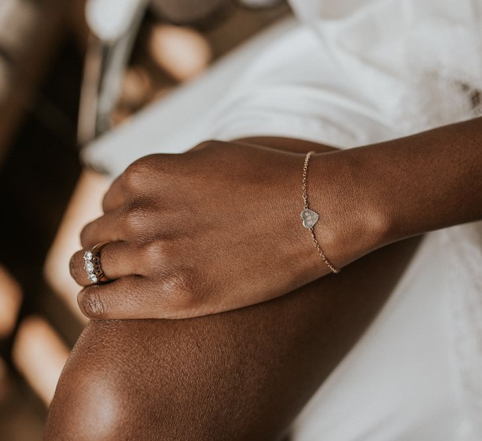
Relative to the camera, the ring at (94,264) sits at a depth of 36 cm.
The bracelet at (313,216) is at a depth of 35 cm.
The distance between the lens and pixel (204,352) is 34 cm.
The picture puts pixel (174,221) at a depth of 35 cm.
